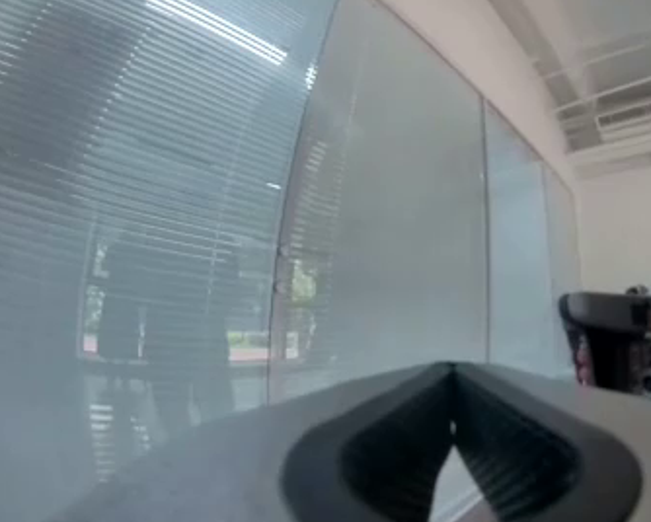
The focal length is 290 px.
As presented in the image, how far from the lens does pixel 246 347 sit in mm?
762

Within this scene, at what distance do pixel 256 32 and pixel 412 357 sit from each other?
1182 mm

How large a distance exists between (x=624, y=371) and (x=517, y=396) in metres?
0.24

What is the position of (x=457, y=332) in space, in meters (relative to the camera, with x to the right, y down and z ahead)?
(0.531, 0.316, 1.150)

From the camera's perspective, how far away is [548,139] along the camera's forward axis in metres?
2.02

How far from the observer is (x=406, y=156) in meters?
1.06

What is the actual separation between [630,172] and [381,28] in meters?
3.17

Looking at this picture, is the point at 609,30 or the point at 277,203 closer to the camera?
the point at 277,203

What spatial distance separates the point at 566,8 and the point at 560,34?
0.27 metres

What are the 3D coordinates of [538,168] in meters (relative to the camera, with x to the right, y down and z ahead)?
(1.629, -0.716, 1.806)

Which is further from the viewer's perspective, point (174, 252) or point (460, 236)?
point (460, 236)

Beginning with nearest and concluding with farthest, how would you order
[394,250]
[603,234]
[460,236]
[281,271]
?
[281,271]
[394,250]
[460,236]
[603,234]

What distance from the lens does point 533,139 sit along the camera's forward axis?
1.78 meters

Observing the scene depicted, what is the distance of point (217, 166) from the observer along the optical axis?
744mm

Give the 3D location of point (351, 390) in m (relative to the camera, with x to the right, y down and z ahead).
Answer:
(0.007, 0.041, 0.093)

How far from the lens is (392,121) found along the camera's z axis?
3.395 feet

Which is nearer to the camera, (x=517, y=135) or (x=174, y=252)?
(x=174, y=252)

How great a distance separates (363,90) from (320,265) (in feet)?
2.12

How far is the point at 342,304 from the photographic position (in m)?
0.90

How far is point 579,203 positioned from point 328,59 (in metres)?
3.17

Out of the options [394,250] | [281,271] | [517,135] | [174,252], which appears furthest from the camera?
[517,135]

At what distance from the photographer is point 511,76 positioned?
5.471ft

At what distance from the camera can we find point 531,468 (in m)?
0.06
